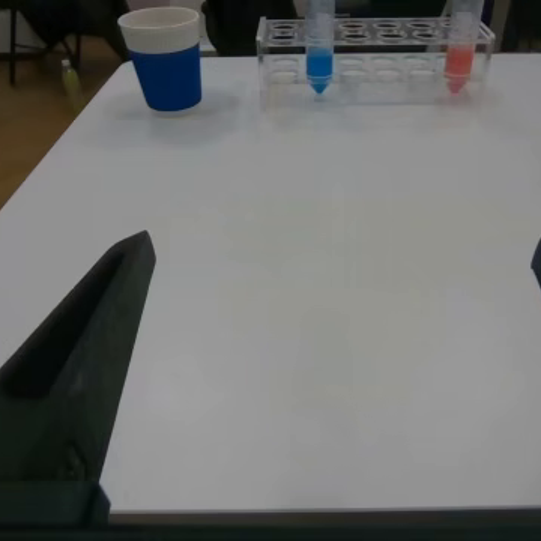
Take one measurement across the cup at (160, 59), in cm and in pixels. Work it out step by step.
Real size ≈ 6.3 cm
Edge pixels: (132, 60), (198, 58)
Apparent size = √((198 − 132)² + (60 − 58)²) = 66 px
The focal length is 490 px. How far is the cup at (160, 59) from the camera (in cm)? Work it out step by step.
Depth = focal length × real size ÷ apparent size = 490 × 6.3 ÷ 66 = 46.8 cm
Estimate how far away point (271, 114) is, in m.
0.505
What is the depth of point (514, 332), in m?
0.287
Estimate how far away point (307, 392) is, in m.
0.258
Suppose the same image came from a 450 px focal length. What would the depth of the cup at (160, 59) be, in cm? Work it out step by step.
Depth = focal length × real size ÷ apparent size = 450 × 6.3 ÷ 66 = 43.0 cm
